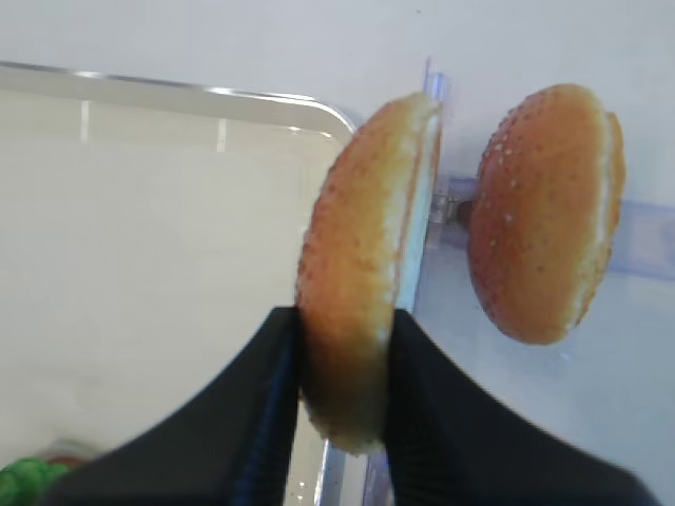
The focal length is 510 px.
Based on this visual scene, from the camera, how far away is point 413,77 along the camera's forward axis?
244 millimetres

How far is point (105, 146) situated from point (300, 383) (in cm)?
20.1

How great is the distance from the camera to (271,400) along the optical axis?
8.2 centimetres

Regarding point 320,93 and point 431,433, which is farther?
point 320,93

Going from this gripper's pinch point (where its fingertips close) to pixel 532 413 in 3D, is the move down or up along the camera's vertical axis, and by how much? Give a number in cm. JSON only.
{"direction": "down", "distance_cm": 5.8}

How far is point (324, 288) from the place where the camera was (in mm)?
106

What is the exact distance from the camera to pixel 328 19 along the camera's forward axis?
24.7 centimetres

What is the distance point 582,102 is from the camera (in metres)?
0.160

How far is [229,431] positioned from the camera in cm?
7.0

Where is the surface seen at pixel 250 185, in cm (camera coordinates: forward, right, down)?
(25.5, -4.5, -2.6)

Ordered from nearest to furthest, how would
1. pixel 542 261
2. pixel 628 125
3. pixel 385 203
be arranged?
pixel 385 203 < pixel 542 261 < pixel 628 125

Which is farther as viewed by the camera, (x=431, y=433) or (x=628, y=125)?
(x=628, y=125)

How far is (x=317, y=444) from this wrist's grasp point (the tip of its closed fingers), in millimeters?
152

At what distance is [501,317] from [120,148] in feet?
0.659

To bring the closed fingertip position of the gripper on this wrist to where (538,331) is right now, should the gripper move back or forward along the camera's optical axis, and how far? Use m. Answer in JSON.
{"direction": "forward", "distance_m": 0.045}

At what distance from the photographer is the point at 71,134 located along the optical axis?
0.266 m

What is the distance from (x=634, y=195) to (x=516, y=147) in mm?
95

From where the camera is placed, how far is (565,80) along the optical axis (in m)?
0.234

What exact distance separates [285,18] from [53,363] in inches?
8.41

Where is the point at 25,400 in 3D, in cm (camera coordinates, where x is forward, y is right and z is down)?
(27.6, -16.7, 8.7)

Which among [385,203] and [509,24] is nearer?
[385,203]

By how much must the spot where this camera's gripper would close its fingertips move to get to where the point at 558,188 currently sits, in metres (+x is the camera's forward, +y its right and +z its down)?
(0.030, 0.065, -0.040)

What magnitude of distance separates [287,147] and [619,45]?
0.156 meters

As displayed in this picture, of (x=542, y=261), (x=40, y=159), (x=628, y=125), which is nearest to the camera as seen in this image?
(x=542, y=261)

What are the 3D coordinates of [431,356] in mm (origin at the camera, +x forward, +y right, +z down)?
(93, 17, 22)

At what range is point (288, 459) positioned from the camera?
10.5 cm

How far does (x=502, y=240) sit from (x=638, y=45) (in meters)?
0.131
